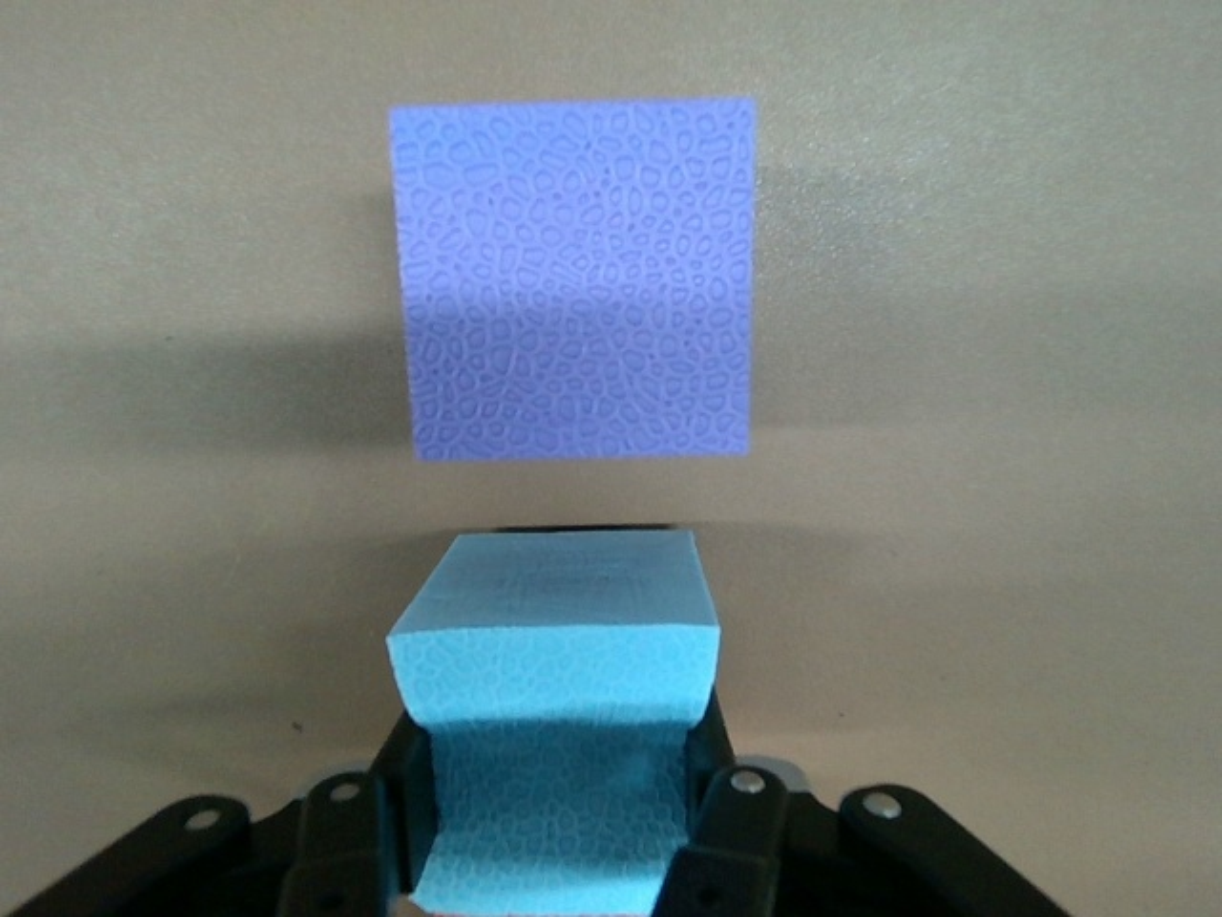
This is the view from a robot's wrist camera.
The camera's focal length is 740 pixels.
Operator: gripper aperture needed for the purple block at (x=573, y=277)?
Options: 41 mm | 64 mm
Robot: 64 mm
